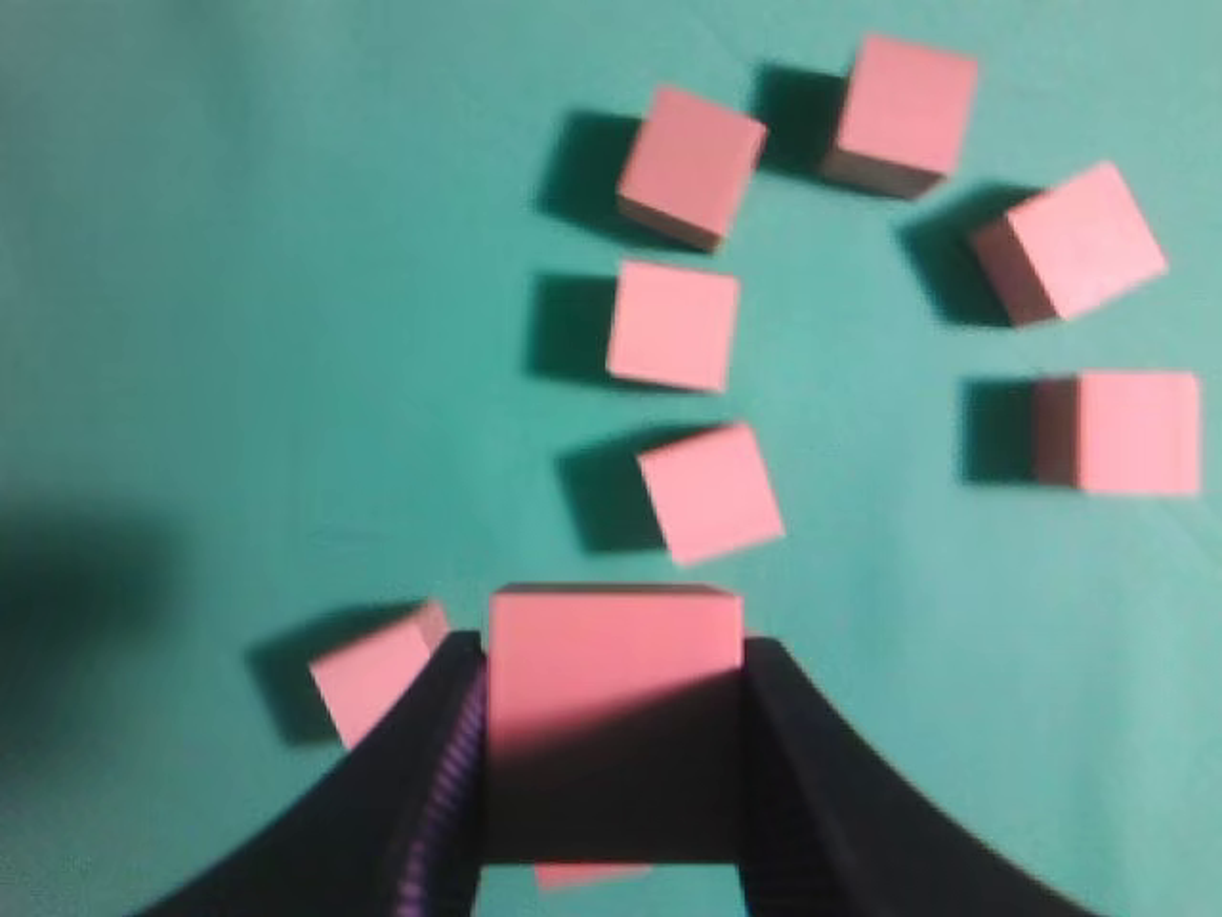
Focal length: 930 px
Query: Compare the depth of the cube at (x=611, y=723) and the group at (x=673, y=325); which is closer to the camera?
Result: cube
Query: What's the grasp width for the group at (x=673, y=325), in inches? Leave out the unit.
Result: 1.2
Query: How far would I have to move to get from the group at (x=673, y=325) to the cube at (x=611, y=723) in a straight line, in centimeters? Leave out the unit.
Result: 15.0
